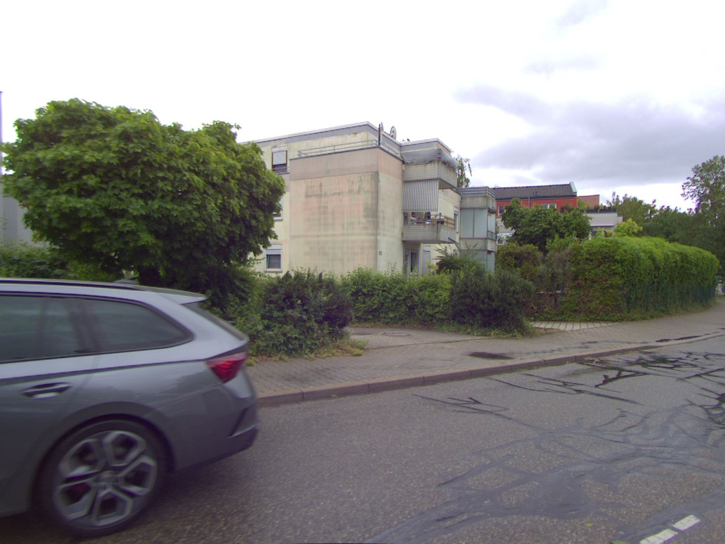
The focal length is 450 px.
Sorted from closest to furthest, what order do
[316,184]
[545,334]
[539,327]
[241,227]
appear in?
1. [241,227]
2. [545,334]
3. [539,327]
4. [316,184]

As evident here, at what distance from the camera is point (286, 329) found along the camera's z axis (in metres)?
3.37

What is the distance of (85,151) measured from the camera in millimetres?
6232

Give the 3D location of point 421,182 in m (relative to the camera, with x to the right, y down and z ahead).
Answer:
(2.78, -4.08, 21.37)

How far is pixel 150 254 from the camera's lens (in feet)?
22.2

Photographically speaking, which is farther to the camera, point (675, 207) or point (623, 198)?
point (623, 198)

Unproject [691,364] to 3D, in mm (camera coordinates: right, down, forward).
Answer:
(6243, 1683, 8729)

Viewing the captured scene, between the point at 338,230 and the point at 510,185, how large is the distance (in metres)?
37.3

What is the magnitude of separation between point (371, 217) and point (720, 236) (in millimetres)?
38307

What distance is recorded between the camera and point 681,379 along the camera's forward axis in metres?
7.19

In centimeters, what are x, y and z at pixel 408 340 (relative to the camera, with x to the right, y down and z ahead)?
(100, 144, 986)

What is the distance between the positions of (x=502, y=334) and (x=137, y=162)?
29.1ft

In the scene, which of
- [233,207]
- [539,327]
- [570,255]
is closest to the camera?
[233,207]

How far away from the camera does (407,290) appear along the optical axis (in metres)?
13.9

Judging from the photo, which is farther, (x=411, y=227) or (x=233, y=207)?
(x=411, y=227)

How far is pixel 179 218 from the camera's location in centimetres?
663

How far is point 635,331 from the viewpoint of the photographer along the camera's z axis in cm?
1343

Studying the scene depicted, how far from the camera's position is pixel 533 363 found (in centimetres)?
821

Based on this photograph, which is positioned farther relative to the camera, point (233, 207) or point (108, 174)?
point (233, 207)

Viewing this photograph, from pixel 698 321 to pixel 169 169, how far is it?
18.2 metres

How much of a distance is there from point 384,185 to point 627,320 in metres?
10.7

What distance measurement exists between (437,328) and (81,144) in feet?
30.7

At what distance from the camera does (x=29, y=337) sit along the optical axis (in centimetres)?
240
